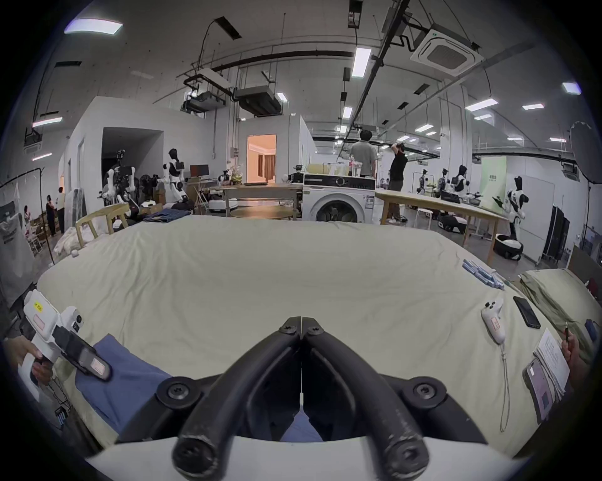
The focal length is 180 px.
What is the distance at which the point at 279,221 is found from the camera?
100.0 cm

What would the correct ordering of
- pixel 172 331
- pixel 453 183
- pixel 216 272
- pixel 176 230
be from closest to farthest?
pixel 172 331
pixel 216 272
pixel 176 230
pixel 453 183

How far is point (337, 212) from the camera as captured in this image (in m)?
1.449

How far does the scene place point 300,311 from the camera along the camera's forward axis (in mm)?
329

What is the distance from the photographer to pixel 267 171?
6463mm

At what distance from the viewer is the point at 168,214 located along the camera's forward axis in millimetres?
966

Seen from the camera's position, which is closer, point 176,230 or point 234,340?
point 234,340

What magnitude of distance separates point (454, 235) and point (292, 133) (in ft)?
18.892

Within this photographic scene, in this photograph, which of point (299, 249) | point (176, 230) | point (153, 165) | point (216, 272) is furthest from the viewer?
point (153, 165)

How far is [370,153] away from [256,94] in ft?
12.660

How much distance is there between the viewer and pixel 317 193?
137.5 cm

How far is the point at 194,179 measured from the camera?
14.600ft

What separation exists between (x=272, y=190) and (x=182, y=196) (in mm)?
2903

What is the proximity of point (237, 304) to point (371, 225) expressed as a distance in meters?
0.852

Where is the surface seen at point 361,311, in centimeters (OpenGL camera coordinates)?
(12.1, -14.2, -32.8)

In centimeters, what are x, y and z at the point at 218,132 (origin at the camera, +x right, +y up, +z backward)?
(-290.7, 380.8, -506.5)

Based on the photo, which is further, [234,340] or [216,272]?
[216,272]

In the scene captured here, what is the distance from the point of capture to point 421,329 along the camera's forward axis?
26.4 centimetres

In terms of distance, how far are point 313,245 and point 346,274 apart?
21.6 cm

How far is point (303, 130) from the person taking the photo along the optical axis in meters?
5.966

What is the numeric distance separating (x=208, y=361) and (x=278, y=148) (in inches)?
259.38

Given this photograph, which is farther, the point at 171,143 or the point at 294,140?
the point at 294,140

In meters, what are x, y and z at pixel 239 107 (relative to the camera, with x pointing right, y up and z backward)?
(-2.303, 4.975, -5.197)
